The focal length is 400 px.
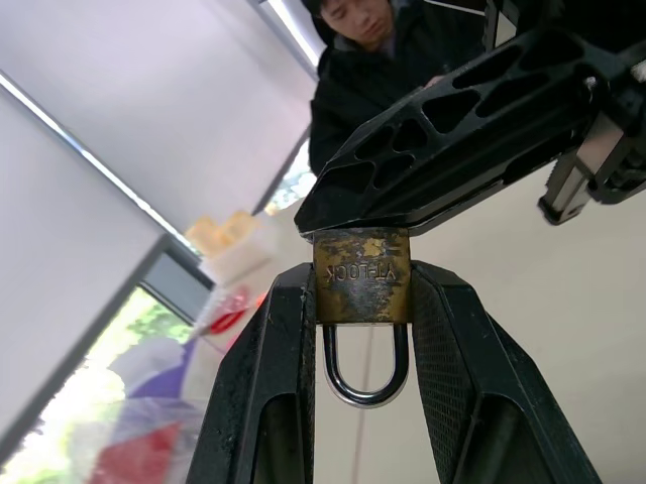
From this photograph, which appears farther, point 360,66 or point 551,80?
point 360,66

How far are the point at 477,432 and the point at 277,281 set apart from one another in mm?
46

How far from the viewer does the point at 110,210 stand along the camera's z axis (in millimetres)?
895

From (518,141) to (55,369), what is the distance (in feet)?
2.866

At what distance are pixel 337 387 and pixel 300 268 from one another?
0.033 m

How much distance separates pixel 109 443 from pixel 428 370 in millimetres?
356

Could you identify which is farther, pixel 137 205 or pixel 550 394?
pixel 137 205

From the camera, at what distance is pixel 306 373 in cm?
6.4

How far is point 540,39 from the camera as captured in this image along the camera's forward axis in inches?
3.41

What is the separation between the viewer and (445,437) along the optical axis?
69 millimetres

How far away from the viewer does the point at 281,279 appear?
0.086 m

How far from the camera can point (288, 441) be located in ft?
0.198

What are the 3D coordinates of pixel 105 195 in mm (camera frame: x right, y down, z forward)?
(-497, -110, 895)

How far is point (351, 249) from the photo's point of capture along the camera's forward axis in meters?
0.091

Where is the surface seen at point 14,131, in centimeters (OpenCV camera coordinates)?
(-63.7, -23.1, 80.6)

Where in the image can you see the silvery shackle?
(363,368)

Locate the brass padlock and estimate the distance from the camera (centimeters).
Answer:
(360, 275), 9.1 centimeters

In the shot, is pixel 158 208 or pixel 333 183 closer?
pixel 333 183

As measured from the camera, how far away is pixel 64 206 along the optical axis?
2.726 ft
